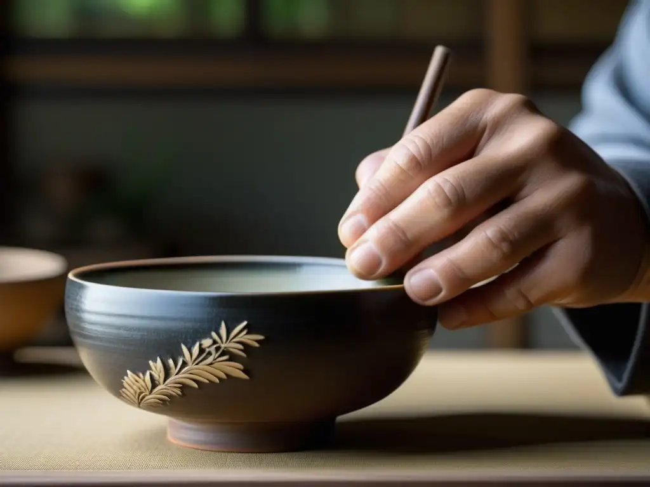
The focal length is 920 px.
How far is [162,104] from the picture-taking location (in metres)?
2.64

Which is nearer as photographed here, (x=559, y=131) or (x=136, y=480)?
(x=136, y=480)

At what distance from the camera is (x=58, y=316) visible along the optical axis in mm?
2451

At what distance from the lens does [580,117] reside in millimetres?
1093

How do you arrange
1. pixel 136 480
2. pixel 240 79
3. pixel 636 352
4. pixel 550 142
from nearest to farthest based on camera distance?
pixel 136 480 < pixel 550 142 < pixel 636 352 < pixel 240 79

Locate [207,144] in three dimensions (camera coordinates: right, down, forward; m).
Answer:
(-0.34, -0.29, 2.65)

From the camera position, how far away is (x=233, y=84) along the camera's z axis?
2.59 m

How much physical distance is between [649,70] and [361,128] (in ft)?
5.44

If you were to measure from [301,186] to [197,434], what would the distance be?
6.95 ft

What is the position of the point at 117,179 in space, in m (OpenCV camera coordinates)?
(-0.60, -0.19, 2.67)

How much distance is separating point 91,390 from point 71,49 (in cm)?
199

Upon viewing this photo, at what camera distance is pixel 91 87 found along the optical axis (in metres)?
2.62

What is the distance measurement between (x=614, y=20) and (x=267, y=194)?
109cm

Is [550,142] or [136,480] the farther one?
[550,142]

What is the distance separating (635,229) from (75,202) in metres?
2.09

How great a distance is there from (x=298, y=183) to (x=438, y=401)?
6.43 feet

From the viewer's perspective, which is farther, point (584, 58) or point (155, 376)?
point (584, 58)

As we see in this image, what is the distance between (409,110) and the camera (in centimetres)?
264

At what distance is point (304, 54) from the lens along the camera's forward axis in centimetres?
257

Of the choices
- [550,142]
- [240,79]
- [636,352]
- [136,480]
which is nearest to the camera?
[136,480]

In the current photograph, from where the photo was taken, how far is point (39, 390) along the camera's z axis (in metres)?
0.76

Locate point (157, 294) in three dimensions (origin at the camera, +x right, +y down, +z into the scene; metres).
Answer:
(-0.10, 0.03, 0.52)

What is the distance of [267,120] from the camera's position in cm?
264
